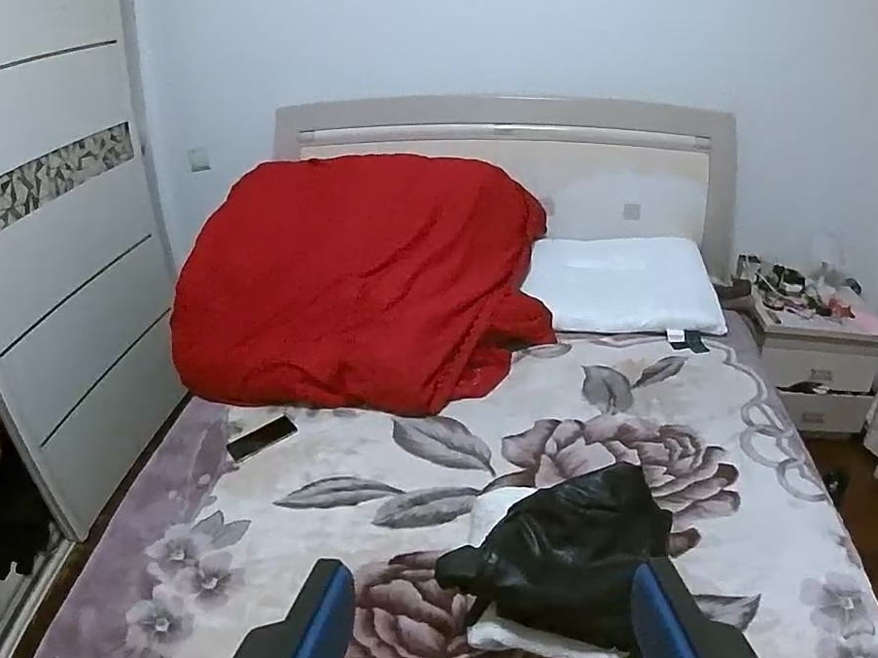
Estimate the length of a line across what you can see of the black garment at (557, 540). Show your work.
Actual size ≈ 22.2 cm
Edges: (533, 628), (575, 478)
Size in pixels = √((575 - 533)² + (628 - 478)²) = 156 px
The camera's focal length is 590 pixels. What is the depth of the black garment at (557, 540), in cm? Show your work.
Depth = focal length · actual size / size in pixels = 590 · 22.2 / 156 = 84.0 cm
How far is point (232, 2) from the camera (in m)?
1.462
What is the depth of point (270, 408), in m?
1.301
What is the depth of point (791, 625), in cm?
82.3
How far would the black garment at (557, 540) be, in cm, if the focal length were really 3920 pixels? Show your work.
Depth = focal length · actual size / size in pixels = 3920 · 22.2 / 156 = 557.8 cm
